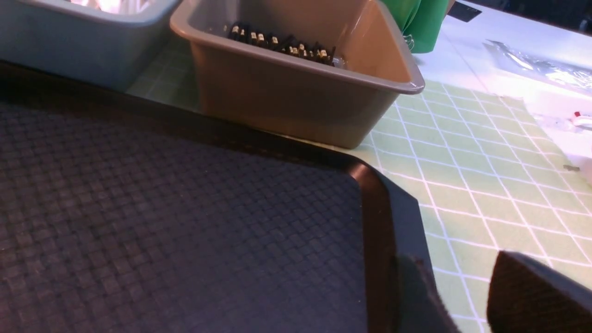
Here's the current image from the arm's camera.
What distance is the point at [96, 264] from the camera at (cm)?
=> 25.2
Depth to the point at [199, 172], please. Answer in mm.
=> 344
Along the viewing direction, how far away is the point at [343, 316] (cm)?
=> 26.8
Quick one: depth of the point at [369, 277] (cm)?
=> 29.6
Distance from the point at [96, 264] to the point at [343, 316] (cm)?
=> 15.4
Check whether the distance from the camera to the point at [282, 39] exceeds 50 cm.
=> Yes.
